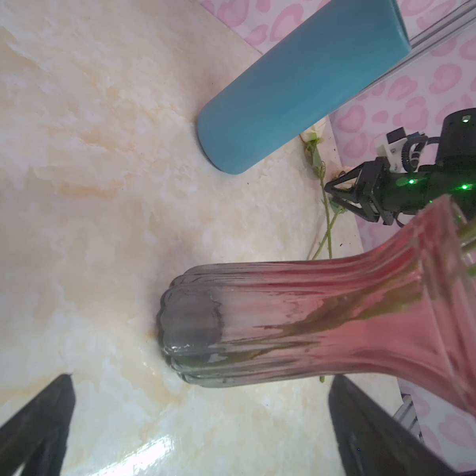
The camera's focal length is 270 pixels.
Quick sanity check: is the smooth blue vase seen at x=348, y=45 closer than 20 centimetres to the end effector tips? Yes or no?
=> No
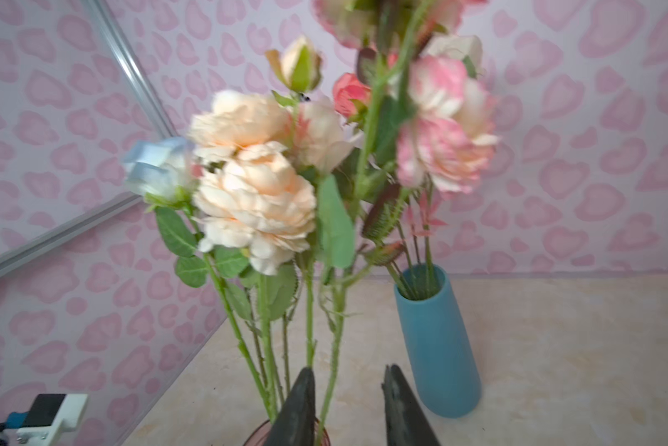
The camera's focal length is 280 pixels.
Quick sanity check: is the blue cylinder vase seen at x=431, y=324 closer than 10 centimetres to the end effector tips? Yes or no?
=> No
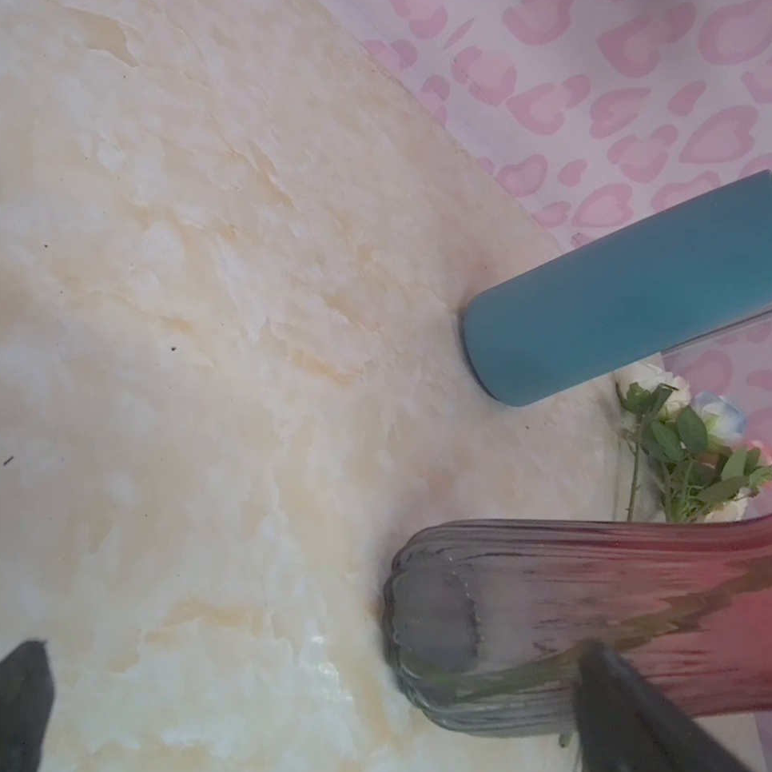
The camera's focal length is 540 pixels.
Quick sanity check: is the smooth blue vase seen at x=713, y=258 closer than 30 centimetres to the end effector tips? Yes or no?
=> No
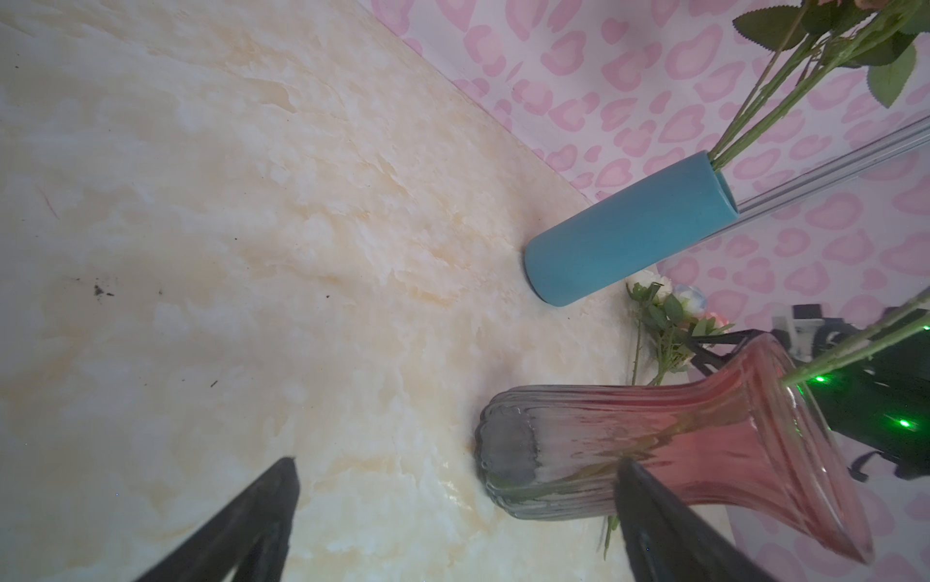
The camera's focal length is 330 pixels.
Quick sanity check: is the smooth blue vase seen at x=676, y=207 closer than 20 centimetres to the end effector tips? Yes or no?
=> No
